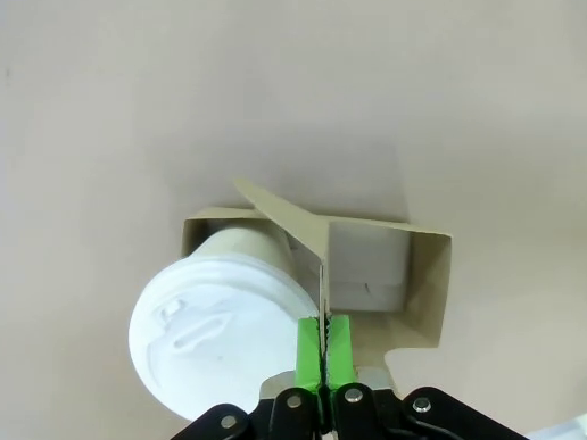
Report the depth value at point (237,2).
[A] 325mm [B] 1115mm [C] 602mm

A

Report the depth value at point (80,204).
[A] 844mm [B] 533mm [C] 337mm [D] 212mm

C

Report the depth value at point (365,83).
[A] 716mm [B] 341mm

B

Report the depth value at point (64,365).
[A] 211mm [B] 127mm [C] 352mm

C

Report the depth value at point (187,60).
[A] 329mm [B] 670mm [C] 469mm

A

